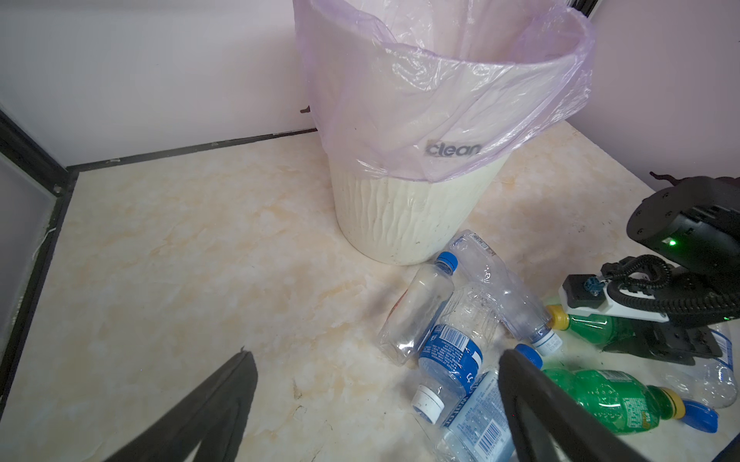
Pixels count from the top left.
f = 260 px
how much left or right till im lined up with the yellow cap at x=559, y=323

Maybe 0.24 meters right.

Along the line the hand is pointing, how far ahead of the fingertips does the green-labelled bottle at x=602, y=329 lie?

Looks like 0.17 meters.

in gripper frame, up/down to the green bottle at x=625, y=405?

I'd say 0.20 meters down.

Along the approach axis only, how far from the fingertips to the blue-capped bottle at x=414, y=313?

The blue-capped bottle at x=414, y=313 is 0.18 meters ahead.

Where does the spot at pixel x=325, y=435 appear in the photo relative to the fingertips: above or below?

The spot at pixel x=325, y=435 appears below the fingertips in the photo.

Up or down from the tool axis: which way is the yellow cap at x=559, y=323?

In the gripper frame, the vertical direction toward the yellow cap at x=559, y=323 is down.

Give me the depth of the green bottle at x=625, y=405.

Looks like 0.28 meters.

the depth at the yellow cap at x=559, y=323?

Looks like 0.33 meters.

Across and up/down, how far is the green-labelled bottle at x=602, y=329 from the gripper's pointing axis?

To center the green-labelled bottle at x=602, y=329 on the tool axis, the gripper moves 0.29 meters right and 0.17 meters down.

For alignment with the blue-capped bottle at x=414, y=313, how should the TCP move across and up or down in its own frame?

In gripper coordinates, pointing the fingers straight at the blue-capped bottle at x=414, y=313 calls for a shift of 0.05 meters right and 0.15 meters down.

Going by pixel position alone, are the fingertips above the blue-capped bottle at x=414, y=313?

No.

